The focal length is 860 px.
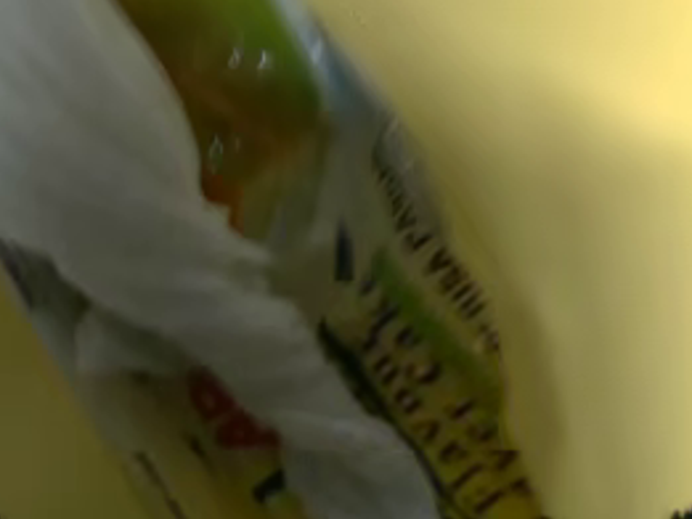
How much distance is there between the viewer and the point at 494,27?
0.420 feet

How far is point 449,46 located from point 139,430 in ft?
0.232

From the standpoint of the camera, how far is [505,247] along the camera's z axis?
0.126m

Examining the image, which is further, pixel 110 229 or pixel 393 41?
pixel 393 41

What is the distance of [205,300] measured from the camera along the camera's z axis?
9.4cm

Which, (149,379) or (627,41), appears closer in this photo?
(149,379)

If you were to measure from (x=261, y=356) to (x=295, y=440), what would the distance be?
0.035ft

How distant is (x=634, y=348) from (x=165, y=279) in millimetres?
70

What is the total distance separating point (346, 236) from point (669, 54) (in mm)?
62

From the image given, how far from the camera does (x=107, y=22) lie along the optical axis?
88 mm

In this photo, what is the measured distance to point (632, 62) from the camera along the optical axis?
0.424 ft

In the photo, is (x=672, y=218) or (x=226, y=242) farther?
(x=672, y=218)

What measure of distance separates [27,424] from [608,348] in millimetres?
81

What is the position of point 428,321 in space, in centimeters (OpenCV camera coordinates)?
(1.0, 0.8, 10.5)

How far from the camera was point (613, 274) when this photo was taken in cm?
12.7

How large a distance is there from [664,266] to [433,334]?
43 millimetres

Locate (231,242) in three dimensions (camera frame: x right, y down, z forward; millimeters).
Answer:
(-13, -2, 95)

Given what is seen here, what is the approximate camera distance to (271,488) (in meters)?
0.099

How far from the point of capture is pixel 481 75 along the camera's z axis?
12.8cm

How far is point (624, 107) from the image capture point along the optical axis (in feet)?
0.422

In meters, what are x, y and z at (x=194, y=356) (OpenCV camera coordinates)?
(-0.017, 0.011, 0.096)
